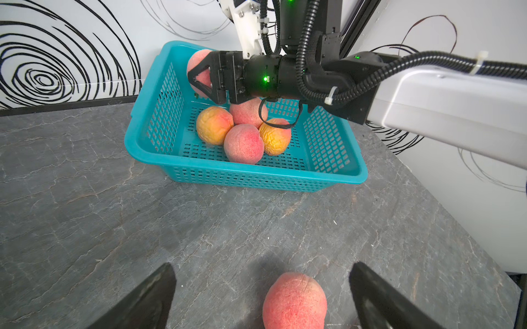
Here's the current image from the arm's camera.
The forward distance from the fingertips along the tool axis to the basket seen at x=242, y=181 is 20.1 cm.
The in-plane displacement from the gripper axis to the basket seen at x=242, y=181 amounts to 3.2 cm left and 7.1 cm down.
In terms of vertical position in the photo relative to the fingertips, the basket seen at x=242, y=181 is further up.
